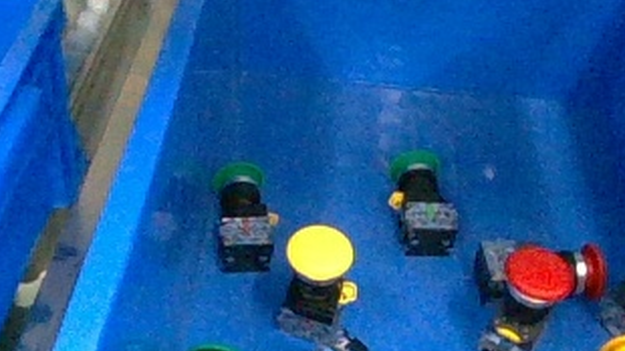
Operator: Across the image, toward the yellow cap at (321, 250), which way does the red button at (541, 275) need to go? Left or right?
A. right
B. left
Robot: B
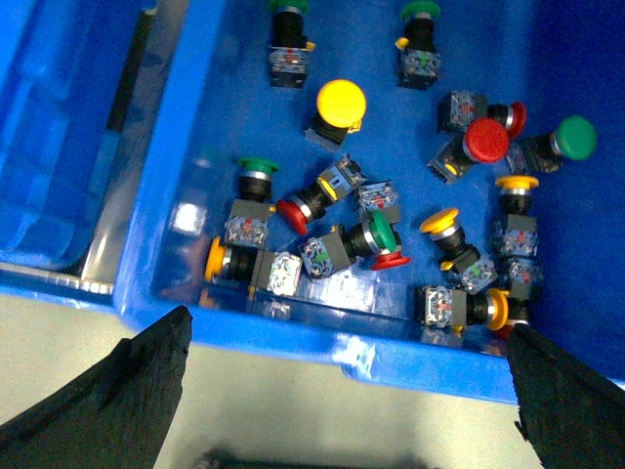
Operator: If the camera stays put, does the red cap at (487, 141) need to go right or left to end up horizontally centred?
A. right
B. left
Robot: B
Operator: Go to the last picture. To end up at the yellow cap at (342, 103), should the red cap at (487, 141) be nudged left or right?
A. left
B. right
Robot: A
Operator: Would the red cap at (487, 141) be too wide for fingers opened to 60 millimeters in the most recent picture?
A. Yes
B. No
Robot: B
